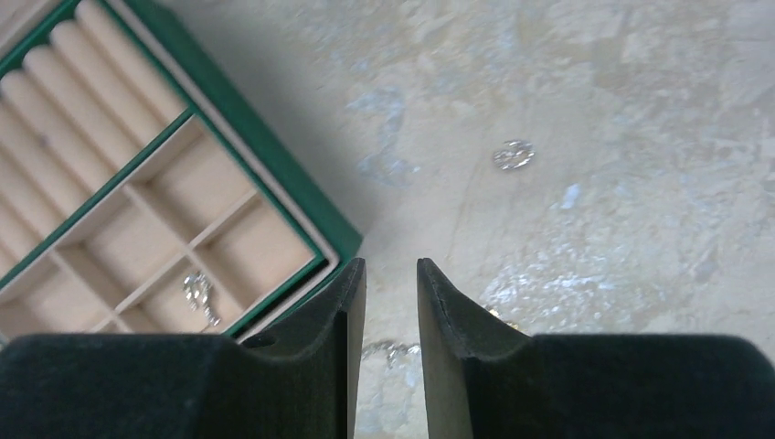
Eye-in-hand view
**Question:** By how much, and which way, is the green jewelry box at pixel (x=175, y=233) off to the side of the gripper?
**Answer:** 10.0 cm to the left

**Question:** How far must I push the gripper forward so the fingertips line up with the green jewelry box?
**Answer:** about 3.0 cm

